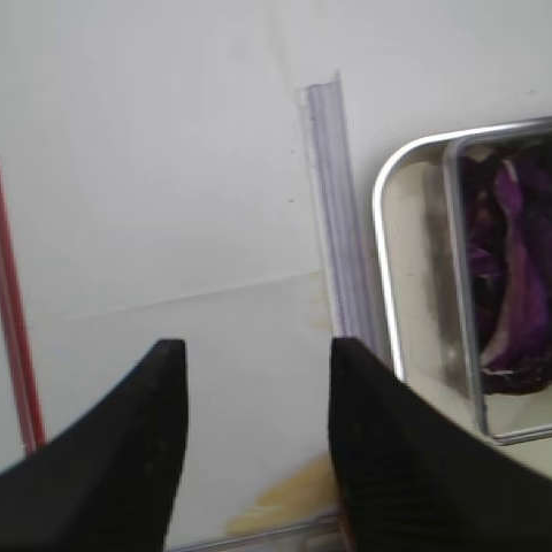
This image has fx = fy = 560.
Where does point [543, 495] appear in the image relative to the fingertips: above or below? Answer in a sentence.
In the image, point [543, 495] is below the fingertips.

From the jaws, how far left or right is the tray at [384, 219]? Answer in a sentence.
Relative to the jaws, the side-to-side position of the tray at [384, 219] is 66 mm right.

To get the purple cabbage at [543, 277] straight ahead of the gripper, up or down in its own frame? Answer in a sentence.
In the gripper's own frame, pointing straight at the purple cabbage at [543, 277] requires the gripper to move down.

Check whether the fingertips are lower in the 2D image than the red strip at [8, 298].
Yes.

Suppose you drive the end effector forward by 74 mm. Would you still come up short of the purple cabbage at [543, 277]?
Yes.

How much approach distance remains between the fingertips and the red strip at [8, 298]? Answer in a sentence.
The approach-axis offset between the TCP and the red strip at [8, 298] is 152 mm.

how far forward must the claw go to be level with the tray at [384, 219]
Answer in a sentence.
Along the tool axis, the tray at [384, 219] sits beyond the tool tip by 168 mm.

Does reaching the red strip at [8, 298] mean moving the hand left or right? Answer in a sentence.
In the photo, the red strip at [8, 298] is found to the left of the gripper.

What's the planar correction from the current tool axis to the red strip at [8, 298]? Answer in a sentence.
In gripper coordinates, pointing the fingers straight at the red strip at [8, 298] calls for a shift of 122 mm left and 55 mm down.

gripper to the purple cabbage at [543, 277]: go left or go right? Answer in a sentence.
Relative to my fingers, the purple cabbage at [543, 277] is on my right.

